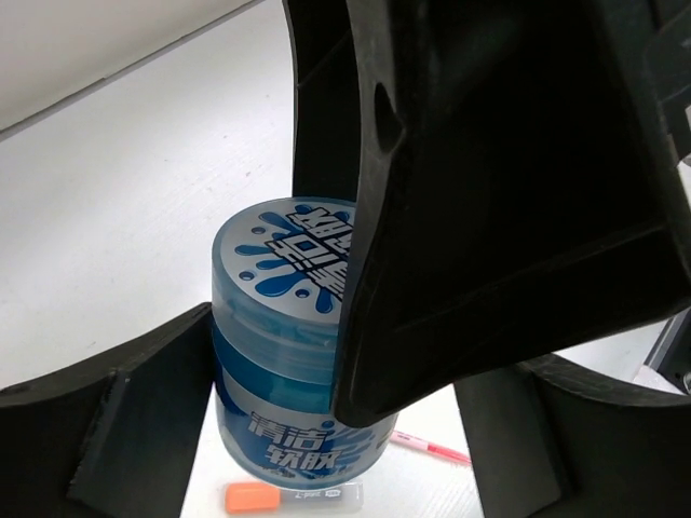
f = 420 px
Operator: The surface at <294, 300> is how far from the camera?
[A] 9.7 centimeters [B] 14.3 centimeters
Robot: A
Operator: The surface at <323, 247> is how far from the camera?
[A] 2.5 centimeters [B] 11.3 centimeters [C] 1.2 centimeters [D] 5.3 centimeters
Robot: B
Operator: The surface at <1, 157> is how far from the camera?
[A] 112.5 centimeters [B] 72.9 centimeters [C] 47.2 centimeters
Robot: C
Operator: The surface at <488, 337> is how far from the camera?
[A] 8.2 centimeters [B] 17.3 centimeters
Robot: A
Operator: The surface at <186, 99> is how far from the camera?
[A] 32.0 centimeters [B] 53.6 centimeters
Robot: B
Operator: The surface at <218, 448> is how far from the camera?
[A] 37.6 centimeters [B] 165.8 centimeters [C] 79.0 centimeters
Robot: A
